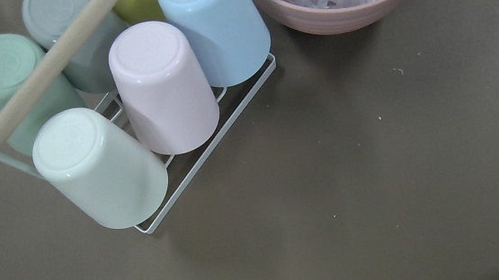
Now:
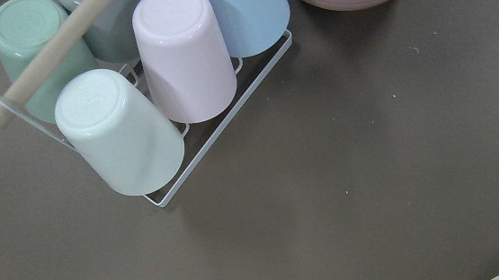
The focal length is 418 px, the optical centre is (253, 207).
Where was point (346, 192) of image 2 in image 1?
[334, 216]
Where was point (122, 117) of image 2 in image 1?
[101, 157]
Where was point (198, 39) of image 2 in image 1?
[176, 76]
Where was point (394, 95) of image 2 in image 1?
[379, 117]
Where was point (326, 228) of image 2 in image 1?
[315, 253]
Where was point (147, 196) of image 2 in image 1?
[134, 226]
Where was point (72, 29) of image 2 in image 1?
[47, 70]
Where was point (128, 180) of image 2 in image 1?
[110, 217]
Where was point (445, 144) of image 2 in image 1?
[432, 166]
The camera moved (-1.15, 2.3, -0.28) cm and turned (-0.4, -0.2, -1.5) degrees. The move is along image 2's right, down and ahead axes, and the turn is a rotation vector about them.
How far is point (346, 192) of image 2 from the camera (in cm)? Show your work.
Match in image 1: (334, 216)
Lens distortion: small
Without the rotation = (334, 216) rotated by (0.4, 0.2, 1.5) degrees = (335, 215)
Parallax in y = 215 - 192 = 23 px
Pixels from centre = 215 - 207 = 8 px
Depth = (focal length * move down - pixels from centre * move ahead) / parallax = (418 * 2.3 - 8 * (-0.28)) / 23 = (961.4 - (-2.24)) / 23 = 963.64 / 23 = 41.9 cm
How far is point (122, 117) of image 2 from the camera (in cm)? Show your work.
Match in image 1: (101, 157)
Lens distortion: small
Without the rotation = (101, 157) rotated by (0.4, 0.2, 1.5) degrees = (104, 150)
Parallax in y = 150 - 117 = 33 px
Pixels from centre = 150 - 207 = -57 px
Depth = (focal length * move down - pixels from centre * move ahead) / parallax = (418 * 2.3 - (-57) * (-0.28)) / 33 = (961.4 - 15.96) / 33 = 945.44 / 33 = 28.6 cm
